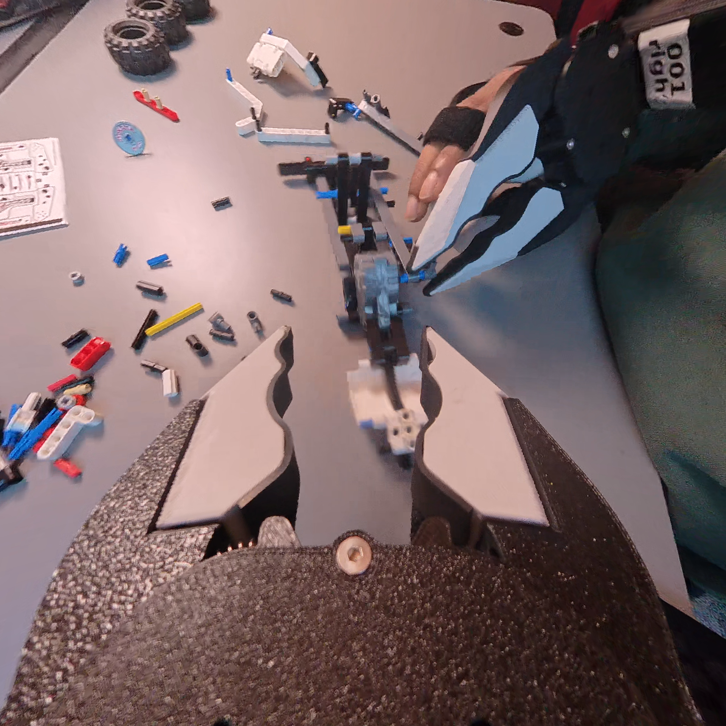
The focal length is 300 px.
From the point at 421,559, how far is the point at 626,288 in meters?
0.280

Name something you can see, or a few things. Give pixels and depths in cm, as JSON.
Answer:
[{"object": "sticker sheet", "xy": [27, 184], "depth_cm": 24.9}, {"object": "yellow axle", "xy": [172, 319], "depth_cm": 21.3}, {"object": "grey table", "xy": [491, 353], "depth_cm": 23.1}]

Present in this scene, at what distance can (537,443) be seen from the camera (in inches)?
3.09

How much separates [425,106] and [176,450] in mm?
421

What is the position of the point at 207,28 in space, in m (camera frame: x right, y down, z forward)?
(-0.183, -0.394, 0.359)

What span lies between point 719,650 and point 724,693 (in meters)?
0.019

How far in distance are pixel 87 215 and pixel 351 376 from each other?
253mm

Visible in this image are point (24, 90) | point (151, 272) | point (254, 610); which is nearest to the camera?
point (254, 610)

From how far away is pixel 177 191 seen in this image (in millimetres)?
263

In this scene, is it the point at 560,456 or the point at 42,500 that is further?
the point at 42,500

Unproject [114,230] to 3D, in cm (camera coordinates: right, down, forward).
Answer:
(-19.7, -10.6, 24.2)

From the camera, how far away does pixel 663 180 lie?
255mm

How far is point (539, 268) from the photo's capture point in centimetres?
26.7

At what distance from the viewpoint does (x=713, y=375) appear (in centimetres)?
17.9

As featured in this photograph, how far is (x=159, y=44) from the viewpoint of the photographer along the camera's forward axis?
0.999ft

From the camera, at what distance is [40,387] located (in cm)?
19.3

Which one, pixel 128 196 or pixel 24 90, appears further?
pixel 24 90

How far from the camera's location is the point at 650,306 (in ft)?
0.708
